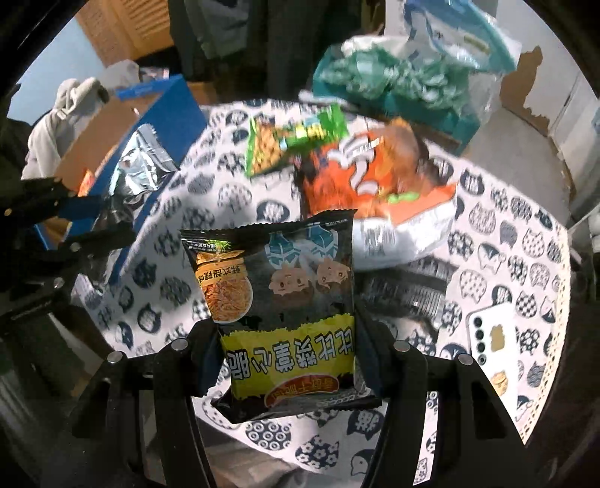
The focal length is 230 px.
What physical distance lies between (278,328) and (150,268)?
8.82 inches

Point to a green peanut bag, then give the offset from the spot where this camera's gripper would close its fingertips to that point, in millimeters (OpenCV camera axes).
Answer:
(293,138), offset (2, -149, 103)

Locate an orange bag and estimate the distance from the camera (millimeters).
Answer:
(368,180), 200 millimeters

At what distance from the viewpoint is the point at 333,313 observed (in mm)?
89

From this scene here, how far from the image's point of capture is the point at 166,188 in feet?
0.997

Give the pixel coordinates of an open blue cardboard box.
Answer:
(173, 101)

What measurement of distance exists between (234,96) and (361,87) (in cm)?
68.2

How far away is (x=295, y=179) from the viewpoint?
0.242 metres

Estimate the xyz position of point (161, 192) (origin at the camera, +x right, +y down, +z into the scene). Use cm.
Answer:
(-19.2, -7.5, 30.2)

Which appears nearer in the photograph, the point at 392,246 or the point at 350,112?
the point at 392,246

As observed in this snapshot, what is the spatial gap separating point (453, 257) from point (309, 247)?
0.218m

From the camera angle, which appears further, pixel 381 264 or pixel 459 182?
pixel 459 182

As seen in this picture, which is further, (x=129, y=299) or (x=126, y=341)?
(x=129, y=299)

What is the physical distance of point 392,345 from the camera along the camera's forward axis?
7.3 centimetres

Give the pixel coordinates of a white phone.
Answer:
[494, 338]

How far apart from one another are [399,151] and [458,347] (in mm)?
210

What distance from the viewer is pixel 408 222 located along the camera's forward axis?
0.180 m

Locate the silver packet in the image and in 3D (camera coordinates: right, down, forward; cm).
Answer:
(138, 165), at (-9.5, -4.9, 11.6)

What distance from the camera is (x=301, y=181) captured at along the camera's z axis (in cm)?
23.1

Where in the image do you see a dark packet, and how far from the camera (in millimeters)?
(408, 293), 178 millimeters

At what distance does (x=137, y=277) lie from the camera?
237 mm

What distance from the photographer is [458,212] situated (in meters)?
0.228

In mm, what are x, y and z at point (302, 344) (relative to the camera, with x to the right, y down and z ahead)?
(5, 40, 85)
